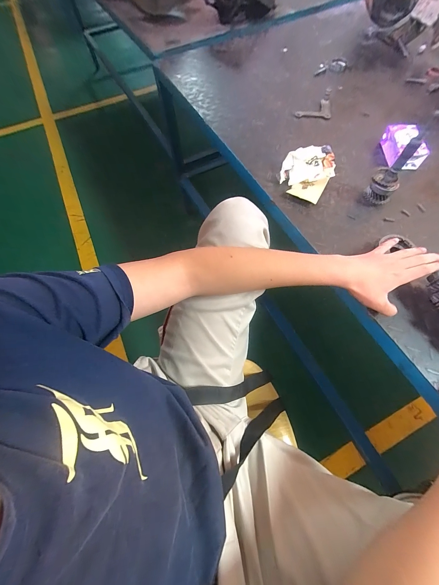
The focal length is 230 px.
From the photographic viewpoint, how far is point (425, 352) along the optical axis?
1.247 feet

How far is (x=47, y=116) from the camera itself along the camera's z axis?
1.910 meters

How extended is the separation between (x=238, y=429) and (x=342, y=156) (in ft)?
2.204

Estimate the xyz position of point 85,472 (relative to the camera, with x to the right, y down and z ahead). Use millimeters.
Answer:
(-114, 153, 200)

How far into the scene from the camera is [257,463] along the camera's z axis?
39.5 centimetres

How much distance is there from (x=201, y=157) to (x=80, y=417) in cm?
138.7

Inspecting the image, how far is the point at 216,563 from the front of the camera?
293mm

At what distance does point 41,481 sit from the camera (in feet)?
0.555

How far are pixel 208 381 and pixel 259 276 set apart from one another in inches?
8.76

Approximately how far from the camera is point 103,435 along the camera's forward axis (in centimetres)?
22.6

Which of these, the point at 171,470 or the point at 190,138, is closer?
the point at 171,470

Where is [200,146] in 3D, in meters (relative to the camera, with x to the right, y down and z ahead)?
(-0.101, -0.774, 1.244)

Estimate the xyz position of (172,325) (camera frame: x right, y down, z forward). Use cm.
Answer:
(-9.0, 6.4, 45.1)

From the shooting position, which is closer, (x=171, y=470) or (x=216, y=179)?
(x=171, y=470)

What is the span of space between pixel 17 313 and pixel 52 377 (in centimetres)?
7.2

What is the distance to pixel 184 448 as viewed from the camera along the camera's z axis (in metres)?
0.340

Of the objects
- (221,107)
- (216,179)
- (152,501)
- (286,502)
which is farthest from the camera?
(216,179)

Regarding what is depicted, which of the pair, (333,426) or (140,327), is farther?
(333,426)

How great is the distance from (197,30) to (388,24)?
2.457 ft

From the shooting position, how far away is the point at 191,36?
1069mm

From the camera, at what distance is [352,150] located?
0.596 meters

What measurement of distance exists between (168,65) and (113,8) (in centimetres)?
56.8

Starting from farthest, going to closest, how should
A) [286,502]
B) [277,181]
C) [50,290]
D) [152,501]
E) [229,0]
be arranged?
1. [229,0]
2. [277,181]
3. [286,502]
4. [152,501]
5. [50,290]
